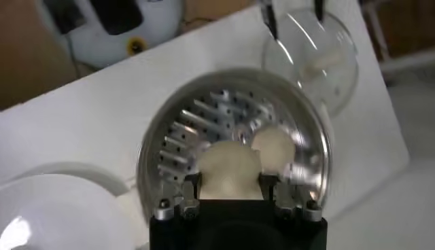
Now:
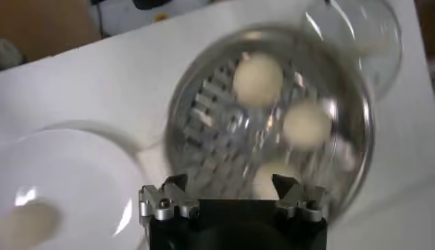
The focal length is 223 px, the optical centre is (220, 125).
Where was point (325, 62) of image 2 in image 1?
[281, 93]
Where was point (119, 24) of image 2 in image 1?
[91, 53]
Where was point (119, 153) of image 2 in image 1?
[100, 192]
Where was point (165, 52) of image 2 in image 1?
[136, 88]
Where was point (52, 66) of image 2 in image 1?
[23, 115]
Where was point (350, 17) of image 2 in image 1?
[307, 36]
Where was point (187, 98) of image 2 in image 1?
[157, 139]
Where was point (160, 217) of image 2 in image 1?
on the gripper
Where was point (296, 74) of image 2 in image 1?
[258, 104]
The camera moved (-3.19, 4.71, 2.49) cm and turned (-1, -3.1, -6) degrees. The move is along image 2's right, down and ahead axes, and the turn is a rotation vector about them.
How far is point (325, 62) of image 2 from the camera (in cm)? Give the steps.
Same point in image 1: (281, 93)
Lens distortion: small
Corrected for the turn = (281, 93) rotated by (1, 3.1, 6) degrees = (298, 96)
Disparity in y = 96 - 62 = 34 px
Pixels from centre = 96 - 125 = -29 px
Depth = (focal length * move down - pixels from centre * move ahead) / disparity = (223 * 4.71 - (-29) * 2.49) / 34 = (1050.33 - (-72.21)) / 34 = 1122.54 / 34 = 33.0 cm
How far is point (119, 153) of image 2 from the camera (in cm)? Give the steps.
Same point in image 1: (100, 192)
Lens distortion: small
Corrected for the turn = (100, 192) rotated by (1, 3.1, 6) degrees = (110, 174)
Disparity in y = 174 - 153 = 21 px
Pixels from centre = 174 - 125 = 49 px
Depth = (focal length * move down - pixels from centre * move ahead) / disparity = (223 * 4.71 - 49 * 2.49) / 21 = (1050.33 - 122.01) / 21 = 928.32 / 21 = 44.2 cm
